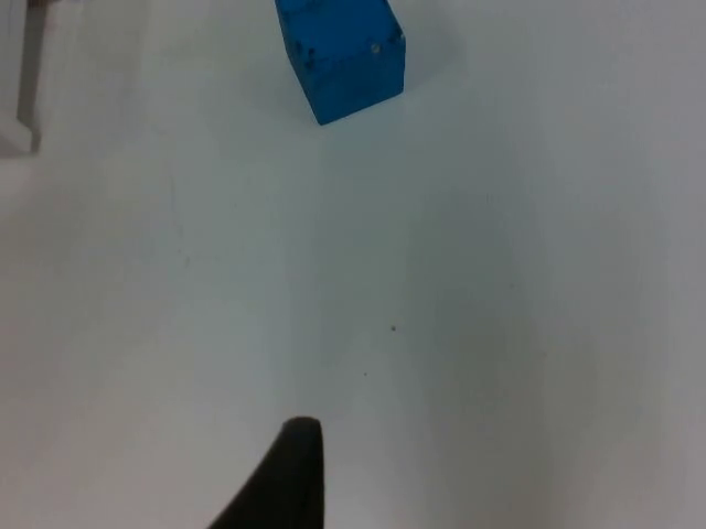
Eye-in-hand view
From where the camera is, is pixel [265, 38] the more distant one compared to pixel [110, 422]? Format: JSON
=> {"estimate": true}
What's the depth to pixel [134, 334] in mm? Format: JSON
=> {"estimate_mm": 339}
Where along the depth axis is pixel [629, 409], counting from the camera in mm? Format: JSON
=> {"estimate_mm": 321}
